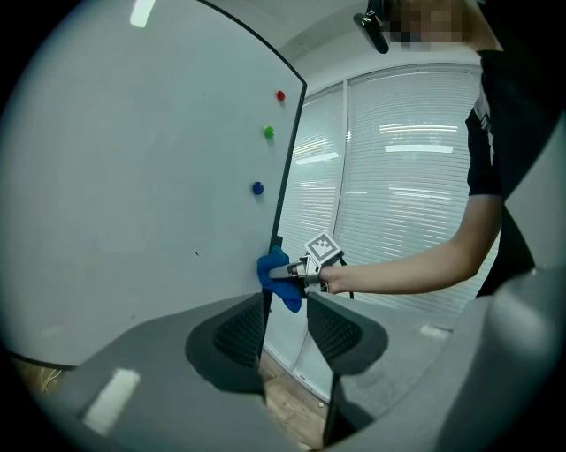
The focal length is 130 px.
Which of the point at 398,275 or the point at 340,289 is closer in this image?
the point at 398,275

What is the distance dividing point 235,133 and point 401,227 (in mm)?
728

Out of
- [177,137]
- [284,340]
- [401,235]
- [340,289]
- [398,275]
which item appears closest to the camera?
[177,137]

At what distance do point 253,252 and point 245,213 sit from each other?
103 mm

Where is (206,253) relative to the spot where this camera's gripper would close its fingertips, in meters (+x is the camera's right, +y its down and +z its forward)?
(-0.165, 0.003, 0.134)

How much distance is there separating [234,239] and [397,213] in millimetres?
696

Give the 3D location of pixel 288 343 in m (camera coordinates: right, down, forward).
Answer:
(0.034, 0.939, 0.853)

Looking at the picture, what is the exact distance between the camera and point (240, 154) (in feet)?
0.847

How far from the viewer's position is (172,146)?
162mm

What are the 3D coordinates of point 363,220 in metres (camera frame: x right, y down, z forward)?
(0.415, -0.029, 0.637)

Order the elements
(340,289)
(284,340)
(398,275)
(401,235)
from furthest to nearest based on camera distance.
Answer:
(284,340)
(401,235)
(340,289)
(398,275)

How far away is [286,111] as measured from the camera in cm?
31.9

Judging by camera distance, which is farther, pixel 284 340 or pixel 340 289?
pixel 284 340

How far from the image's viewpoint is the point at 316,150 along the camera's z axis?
0.889 meters

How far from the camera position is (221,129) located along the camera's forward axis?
214 mm

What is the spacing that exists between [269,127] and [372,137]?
2.266 ft

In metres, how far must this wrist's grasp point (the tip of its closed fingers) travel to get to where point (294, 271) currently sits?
0.204

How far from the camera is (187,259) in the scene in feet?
0.711

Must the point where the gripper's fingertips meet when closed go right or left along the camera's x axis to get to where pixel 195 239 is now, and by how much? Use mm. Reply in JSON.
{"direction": "left", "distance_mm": 175}

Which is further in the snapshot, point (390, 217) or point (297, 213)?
point (297, 213)

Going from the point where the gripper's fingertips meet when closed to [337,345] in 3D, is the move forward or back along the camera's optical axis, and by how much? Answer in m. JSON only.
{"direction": "back", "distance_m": 0.051}

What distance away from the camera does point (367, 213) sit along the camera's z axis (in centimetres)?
62.6

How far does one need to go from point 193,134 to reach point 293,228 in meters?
0.836

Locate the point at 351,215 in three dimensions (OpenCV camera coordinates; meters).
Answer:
(0.368, -0.055, 0.686)

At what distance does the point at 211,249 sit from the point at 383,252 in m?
0.702

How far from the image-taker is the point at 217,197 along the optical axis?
244 millimetres

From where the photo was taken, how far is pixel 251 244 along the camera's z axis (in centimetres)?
32.5
